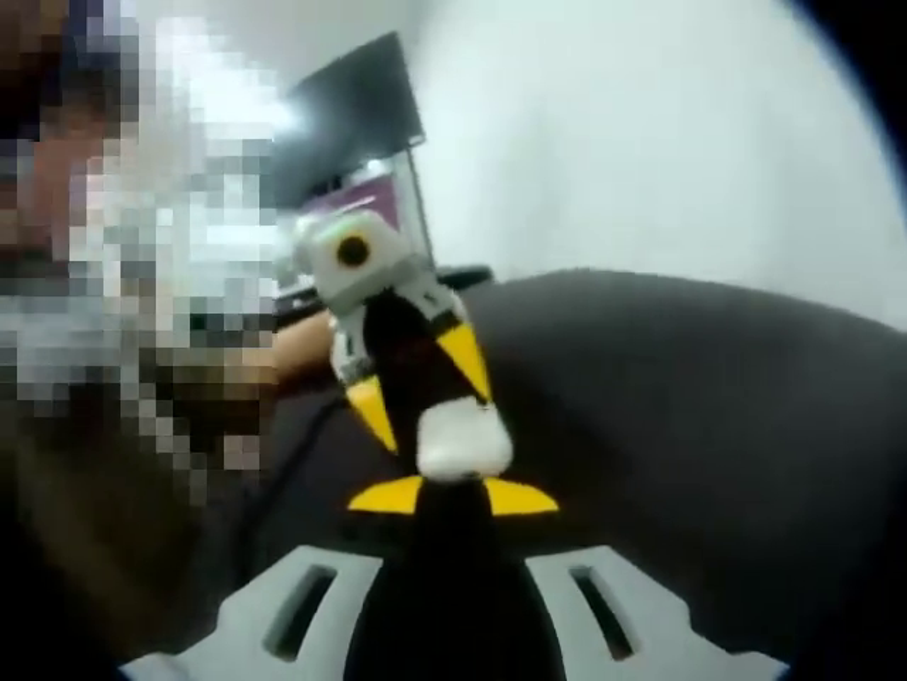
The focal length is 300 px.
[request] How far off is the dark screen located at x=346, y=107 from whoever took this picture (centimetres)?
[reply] Approximately 57.5 cm.
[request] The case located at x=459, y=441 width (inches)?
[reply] Looks like 1.7 in.
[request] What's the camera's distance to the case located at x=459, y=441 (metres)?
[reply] 0.129 m or so.
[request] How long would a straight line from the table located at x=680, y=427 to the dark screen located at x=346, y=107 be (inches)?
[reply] Estimated: 35.6 in.
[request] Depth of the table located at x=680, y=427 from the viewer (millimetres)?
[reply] Maybe 121 mm.
